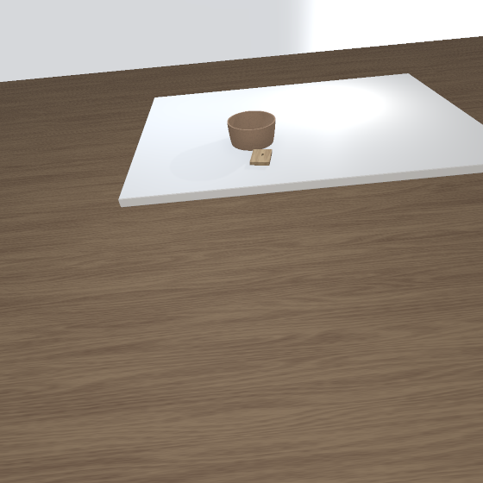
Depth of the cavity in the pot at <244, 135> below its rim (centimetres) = 7.2 centimetres
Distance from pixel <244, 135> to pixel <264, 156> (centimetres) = 10.1 centimetres
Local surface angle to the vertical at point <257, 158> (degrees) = 88°
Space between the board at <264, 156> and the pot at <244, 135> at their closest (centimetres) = 1.1 centimetres
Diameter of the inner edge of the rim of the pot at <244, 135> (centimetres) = 15.6 centimetres
